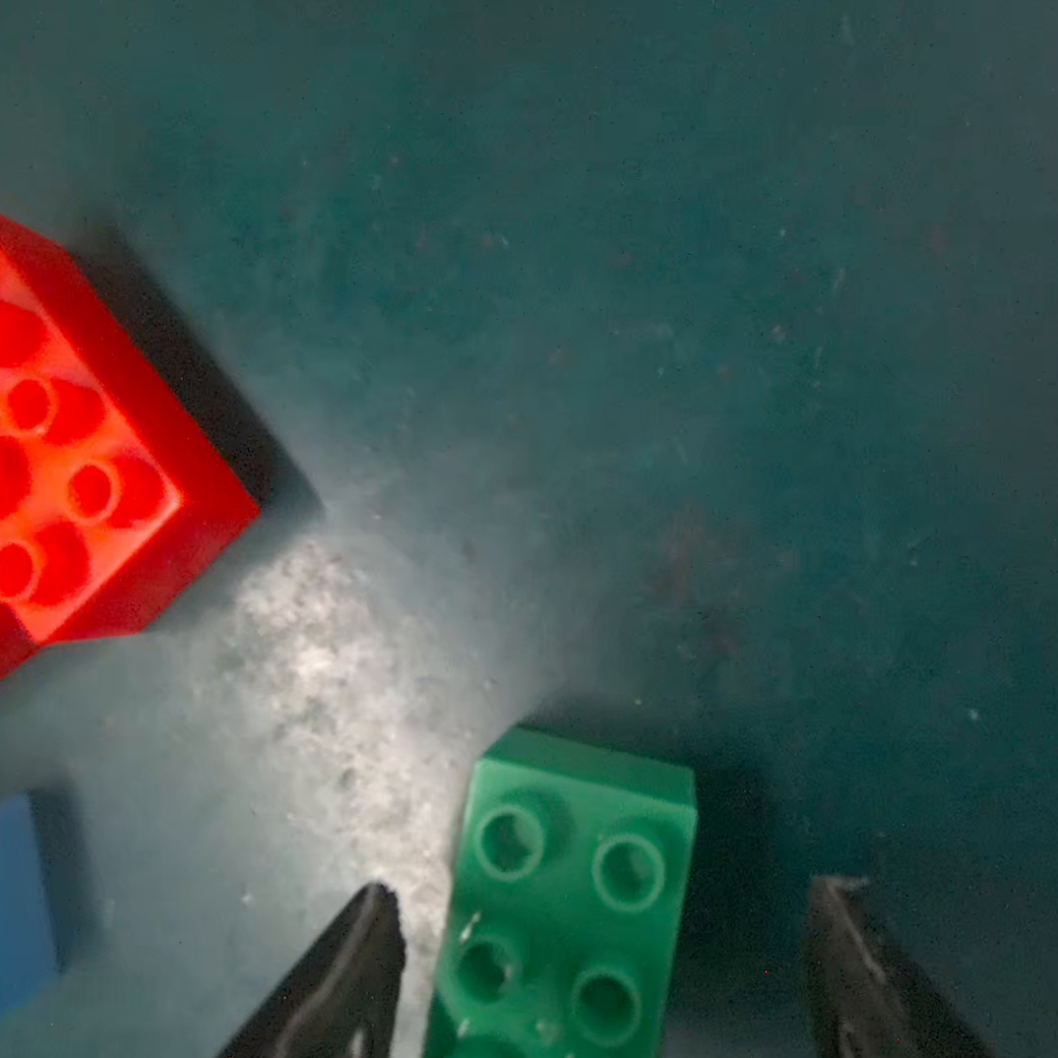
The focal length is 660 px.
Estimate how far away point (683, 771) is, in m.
0.109
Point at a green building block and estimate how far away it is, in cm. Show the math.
Location: (581, 819)
Edges: (445, 935), (669, 974)
Apparent span = sqrt((669 - 445)^2 + (974 - 935)^2) = 227 px
Real span ≈ 3.1 cm
Distance from the camera = focal length * real span / apparent span = 660 * 3.1 / 227 = 9.0 cm
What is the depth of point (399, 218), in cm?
12.5
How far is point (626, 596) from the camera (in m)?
0.117
